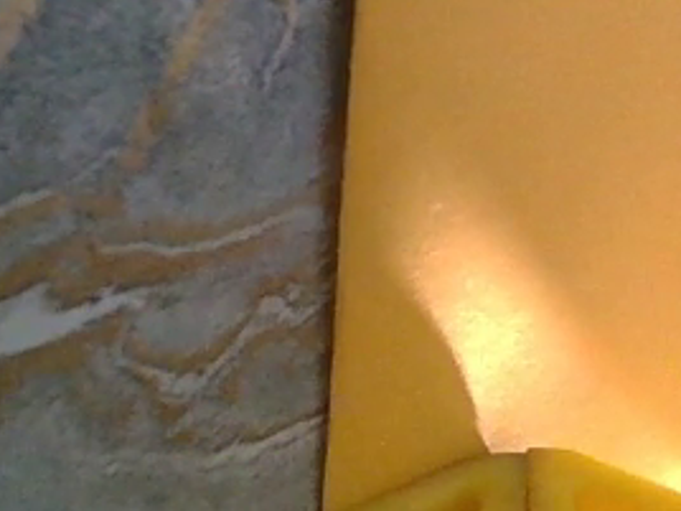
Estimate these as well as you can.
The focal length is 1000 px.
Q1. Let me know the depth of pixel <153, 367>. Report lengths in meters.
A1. 0.064m

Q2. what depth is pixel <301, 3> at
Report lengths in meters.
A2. 0.060m

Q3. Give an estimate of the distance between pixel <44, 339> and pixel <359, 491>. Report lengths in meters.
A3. 0.032m

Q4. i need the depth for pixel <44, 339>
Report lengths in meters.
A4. 0.058m

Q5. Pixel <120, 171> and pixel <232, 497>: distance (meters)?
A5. 0.027m

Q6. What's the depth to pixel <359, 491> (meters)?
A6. 0.082m

